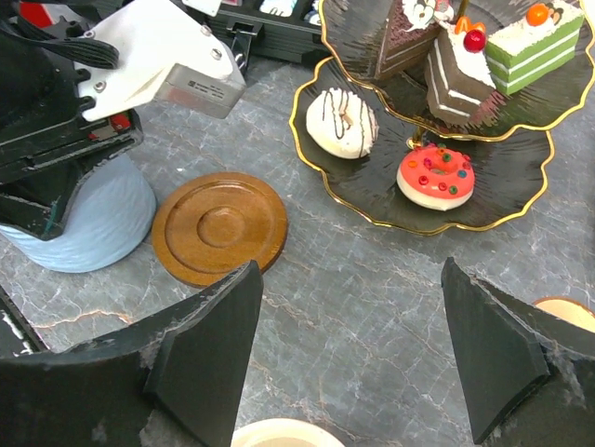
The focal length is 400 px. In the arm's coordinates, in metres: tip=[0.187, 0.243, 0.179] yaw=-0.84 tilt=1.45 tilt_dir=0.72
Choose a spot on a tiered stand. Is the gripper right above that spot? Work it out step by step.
Tiered stand: at (522, 158)
Going straight down, the gripper lands at: (333, 372)
Offset right in the picture ~ 0.171 m
Offset up in the picture ~ 0.189 m
Picture right, in the arm's axes = (cos(yaw), sin(yaw)) = (cos(-0.84), sin(-0.84)) = (0.667, -0.745)
Picture up, in the arm's axes = (-sin(yaw), cos(yaw)) = (0.745, 0.667)
Move = offset right * picture right + offset up * picture up = 0.171 * (0.667, -0.745) + 0.189 * (0.745, 0.667) = (0.255, -0.001) m
New position = tip + move = (0.187, 0.243) + (0.255, -0.001) = (0.442, 0.242) m
Distance to move = sqrt(0.255**2 + (-0.001)**2) = 0.255 m
Lined up (within 0.02 m)? 0.255 >= 0.02, so no
